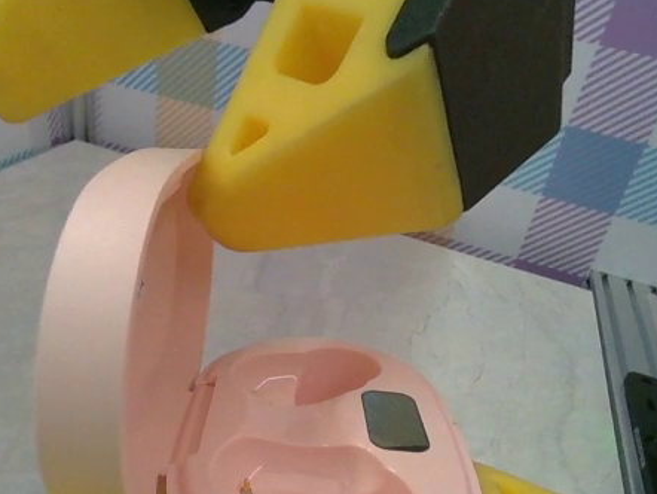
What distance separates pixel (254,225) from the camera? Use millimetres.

85 mm.

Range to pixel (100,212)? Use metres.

0.058 m.

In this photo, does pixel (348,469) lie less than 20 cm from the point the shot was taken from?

Yes.

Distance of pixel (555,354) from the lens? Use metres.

0.558 m.

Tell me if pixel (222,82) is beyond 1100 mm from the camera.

No.

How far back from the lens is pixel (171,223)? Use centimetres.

8.3 cm.

